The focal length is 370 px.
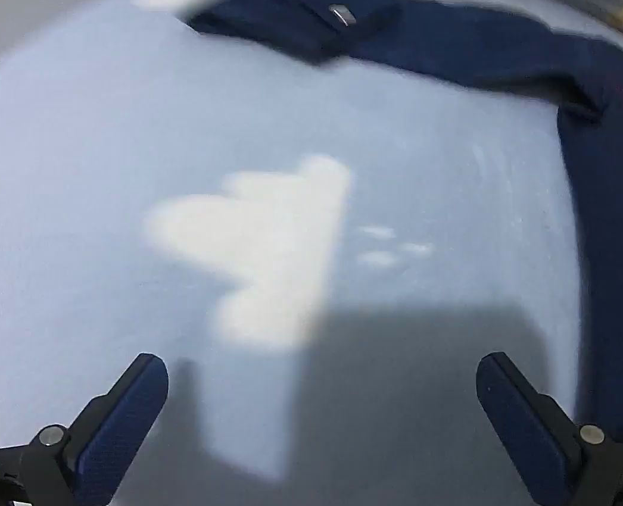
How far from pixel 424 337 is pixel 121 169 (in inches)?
7.52

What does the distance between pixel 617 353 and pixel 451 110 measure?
0.608 feet

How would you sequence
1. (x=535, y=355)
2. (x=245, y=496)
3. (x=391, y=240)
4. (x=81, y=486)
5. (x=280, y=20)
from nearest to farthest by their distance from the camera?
(x=81, y=486) < (x=245, y=496) < (x=535, y=355) < (x=391, y=240) < (x=280, y=20)

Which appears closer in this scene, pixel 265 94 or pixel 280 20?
pixel 265 94

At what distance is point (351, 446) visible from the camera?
11.8cm

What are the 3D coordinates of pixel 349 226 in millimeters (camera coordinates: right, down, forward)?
(18, -12, 171)

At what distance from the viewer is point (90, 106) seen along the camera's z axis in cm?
24.1

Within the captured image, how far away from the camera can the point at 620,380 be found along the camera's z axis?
10.2 cm

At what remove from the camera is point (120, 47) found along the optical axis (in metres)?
0.305

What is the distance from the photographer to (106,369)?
13.2 centimetres

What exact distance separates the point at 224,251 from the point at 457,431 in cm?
12.5

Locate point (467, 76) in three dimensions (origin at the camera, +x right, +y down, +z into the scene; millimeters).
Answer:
(121, -138, 243)

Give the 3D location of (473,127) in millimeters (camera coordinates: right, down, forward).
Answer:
(107, -83, 215)

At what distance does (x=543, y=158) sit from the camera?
0.655 ft

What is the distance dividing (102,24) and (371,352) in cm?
51.9

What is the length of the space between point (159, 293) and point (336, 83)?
18.6cm

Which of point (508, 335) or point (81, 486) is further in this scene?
point (508, 335)

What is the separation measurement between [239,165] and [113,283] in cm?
9.2

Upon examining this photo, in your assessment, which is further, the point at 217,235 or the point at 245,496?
the point at 217,235

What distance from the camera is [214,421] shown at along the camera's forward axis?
0.123 m

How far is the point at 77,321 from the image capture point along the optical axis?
14.3cm

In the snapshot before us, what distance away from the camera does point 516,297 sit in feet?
0.483

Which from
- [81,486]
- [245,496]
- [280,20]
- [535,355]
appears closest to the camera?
[81,486]
